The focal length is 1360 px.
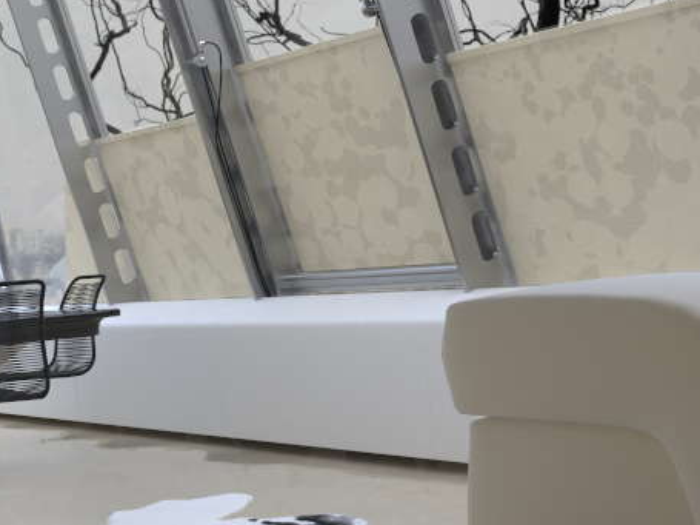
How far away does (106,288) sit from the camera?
8.23m

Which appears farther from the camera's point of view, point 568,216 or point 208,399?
point 208,399

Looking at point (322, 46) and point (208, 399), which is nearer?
point (322, 46)

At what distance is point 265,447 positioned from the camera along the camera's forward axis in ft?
22.4

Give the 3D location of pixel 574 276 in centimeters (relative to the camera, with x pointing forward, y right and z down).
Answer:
(575, 92, 5)

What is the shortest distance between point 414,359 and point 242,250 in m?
1.56

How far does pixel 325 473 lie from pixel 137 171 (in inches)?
108

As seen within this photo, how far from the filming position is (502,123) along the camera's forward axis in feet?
18.8

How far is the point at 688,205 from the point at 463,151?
1.13 metres

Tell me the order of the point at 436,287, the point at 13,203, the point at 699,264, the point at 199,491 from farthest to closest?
1. the point at 13,203
2. the point at 436,287
3. the point at 199,491
4. the point at 699,264

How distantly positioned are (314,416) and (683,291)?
4.66 meters

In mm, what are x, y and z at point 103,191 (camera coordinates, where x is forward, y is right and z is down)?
(8251, -1505, -431)

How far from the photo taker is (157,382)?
290 inches

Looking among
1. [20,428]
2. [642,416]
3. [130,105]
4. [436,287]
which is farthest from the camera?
[20,428]

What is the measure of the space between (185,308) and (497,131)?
2415 millimetres

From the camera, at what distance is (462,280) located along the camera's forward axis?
588 cm

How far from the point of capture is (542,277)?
5.89 metres

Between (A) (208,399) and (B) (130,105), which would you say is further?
(B) (130,105)

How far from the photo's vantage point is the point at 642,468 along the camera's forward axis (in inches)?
68.7

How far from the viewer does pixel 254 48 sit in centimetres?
685

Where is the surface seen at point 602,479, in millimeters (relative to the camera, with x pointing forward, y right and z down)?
(1792, 318, 274)

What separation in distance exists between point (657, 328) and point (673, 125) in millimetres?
3576

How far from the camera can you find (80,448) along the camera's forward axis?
725cm
